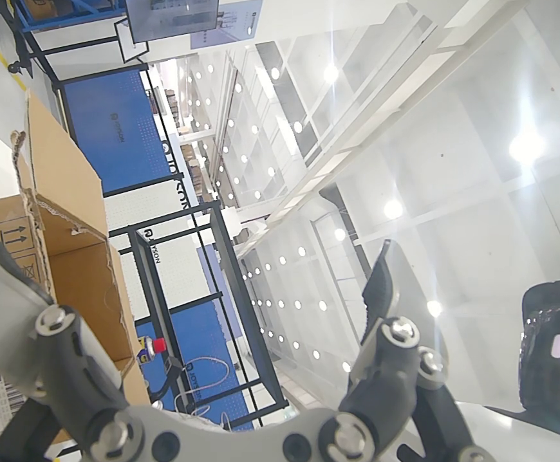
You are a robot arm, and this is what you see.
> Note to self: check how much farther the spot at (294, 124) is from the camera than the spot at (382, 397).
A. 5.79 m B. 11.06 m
A
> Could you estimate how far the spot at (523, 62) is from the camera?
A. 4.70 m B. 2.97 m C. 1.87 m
A
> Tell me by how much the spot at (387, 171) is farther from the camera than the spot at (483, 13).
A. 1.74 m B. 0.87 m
A
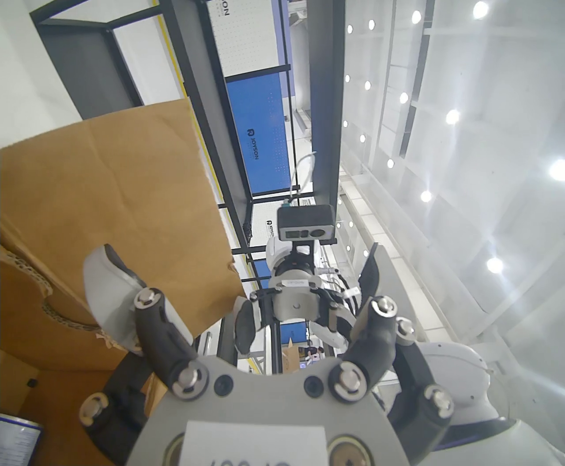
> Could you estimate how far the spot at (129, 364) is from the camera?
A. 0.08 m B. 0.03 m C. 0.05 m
A
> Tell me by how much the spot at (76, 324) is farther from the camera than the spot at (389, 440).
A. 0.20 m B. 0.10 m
B
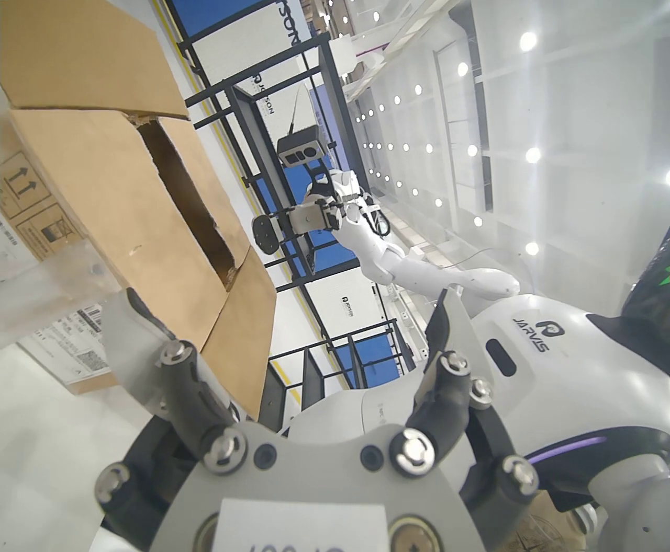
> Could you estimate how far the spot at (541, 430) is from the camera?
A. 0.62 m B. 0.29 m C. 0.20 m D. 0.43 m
B
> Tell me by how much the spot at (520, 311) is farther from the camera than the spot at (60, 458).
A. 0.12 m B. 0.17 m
B
